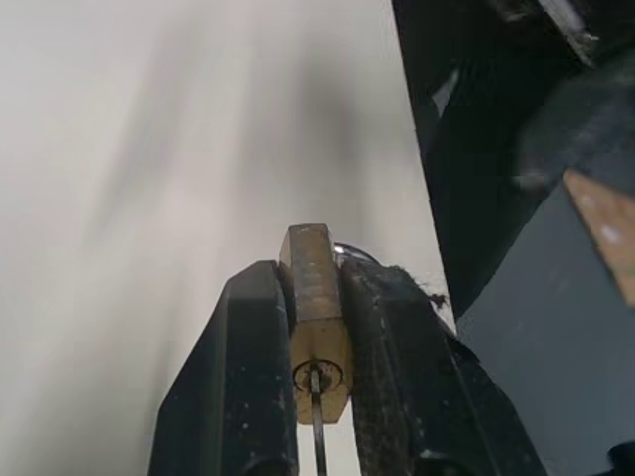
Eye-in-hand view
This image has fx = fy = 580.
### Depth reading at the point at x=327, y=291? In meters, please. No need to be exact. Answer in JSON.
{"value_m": 0.09}

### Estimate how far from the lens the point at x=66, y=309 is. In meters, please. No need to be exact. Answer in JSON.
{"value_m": 0.16}

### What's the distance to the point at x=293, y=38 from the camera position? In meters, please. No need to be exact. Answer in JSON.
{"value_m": 0.36}

